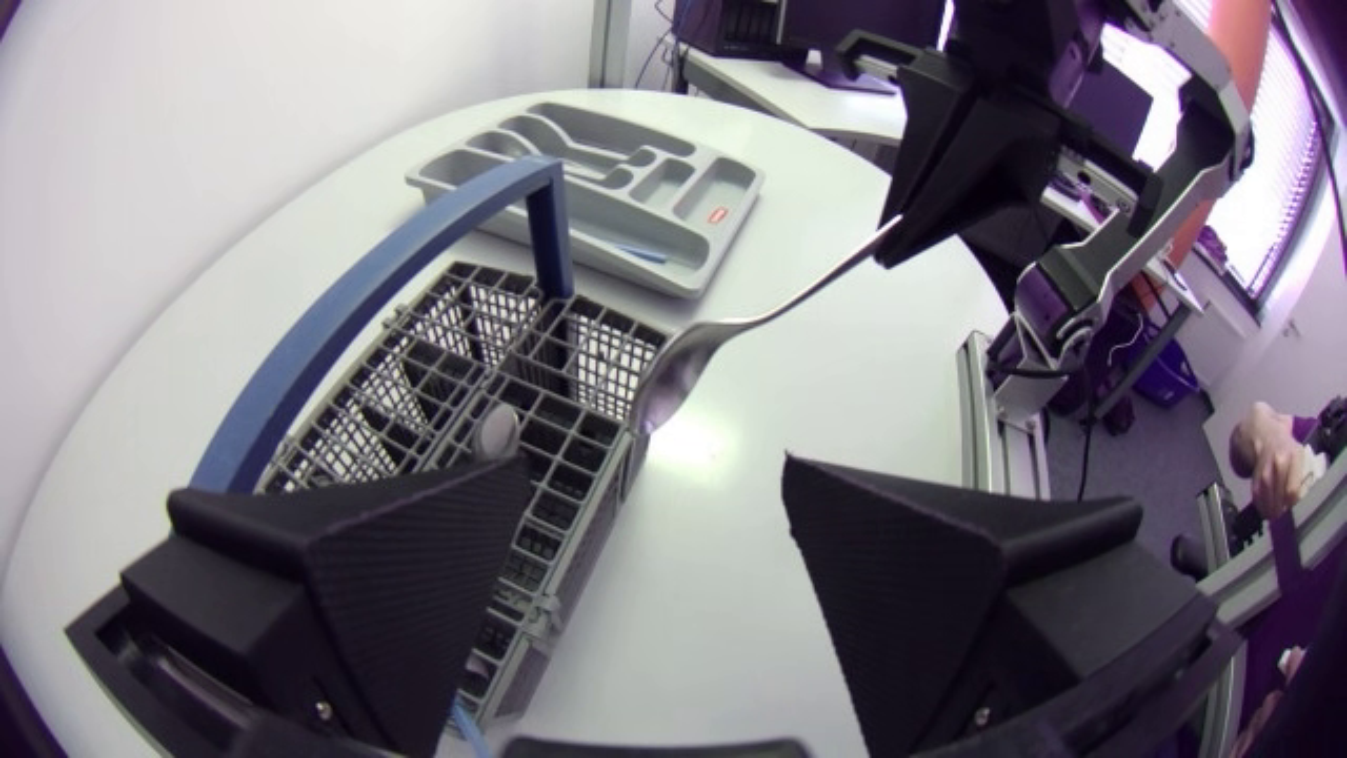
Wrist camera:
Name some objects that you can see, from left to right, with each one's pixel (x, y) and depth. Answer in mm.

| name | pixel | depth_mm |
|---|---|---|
| gray dishwasher cutlery basket | [354, 390] | 206 |
| gray cutlery tray | [653, 228] | 484 |
| black desktop computer | [722, 28] | 1098 |
| black computer monitor | [821, 26] | 993 |

